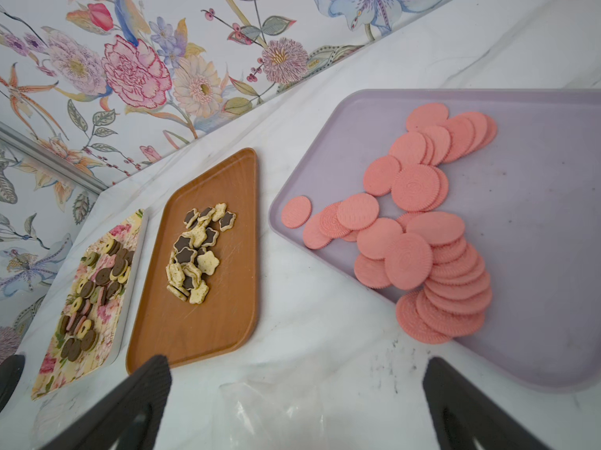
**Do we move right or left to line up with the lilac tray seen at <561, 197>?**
Right

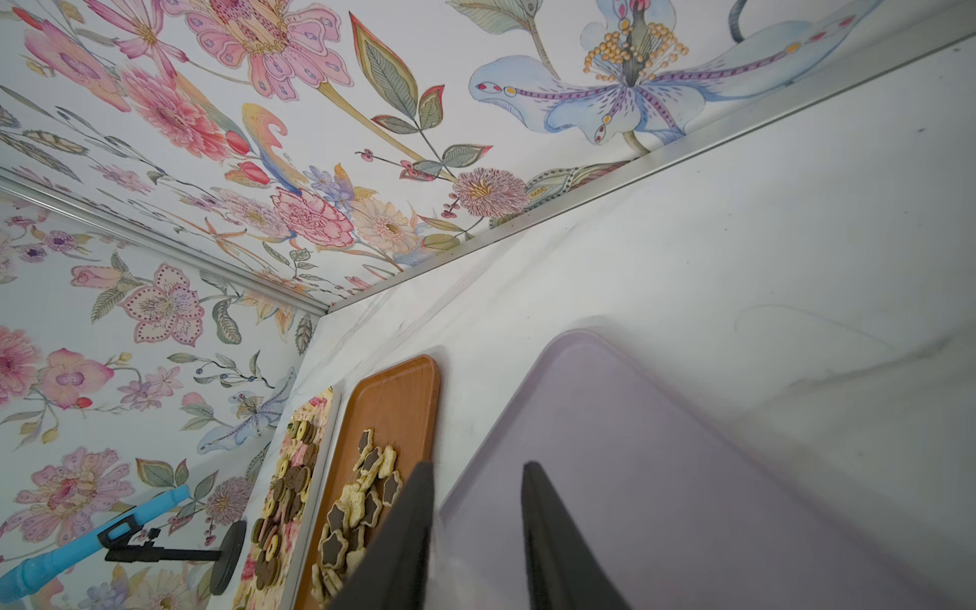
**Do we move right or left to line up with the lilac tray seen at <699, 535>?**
Right

